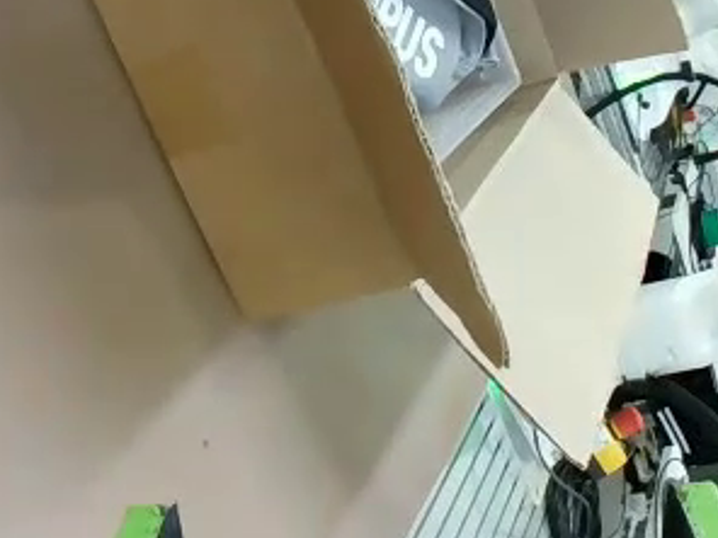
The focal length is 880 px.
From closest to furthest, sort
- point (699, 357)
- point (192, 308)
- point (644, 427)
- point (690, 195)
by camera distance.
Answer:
point (192, 308)
point (699, 357)
point (644, 427)
point (690, 195)

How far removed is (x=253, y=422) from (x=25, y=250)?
156 millimetres

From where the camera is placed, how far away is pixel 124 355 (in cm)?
37.9

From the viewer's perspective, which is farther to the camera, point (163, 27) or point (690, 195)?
point (690, 195)

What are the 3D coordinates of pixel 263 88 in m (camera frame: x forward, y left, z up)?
(0.383, 0.042, 0.080)

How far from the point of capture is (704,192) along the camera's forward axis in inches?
93.15

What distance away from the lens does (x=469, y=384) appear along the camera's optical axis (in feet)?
2.143

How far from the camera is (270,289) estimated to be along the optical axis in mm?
435

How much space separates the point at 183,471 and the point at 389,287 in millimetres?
128

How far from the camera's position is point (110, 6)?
39.7 centimetres

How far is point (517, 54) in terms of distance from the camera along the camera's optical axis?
2.185 feet

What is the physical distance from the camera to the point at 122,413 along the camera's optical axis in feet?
1.217

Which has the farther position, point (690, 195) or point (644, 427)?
point (690, 195)

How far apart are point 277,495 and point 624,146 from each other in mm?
1708

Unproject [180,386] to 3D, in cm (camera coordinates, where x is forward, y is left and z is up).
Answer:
(40.5, 8.4, -5.5)

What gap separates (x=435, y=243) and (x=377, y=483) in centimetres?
23.3

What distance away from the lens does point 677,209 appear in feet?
7.124

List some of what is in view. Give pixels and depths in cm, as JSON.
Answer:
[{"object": "box", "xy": [287, 76], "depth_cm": 37.3}]
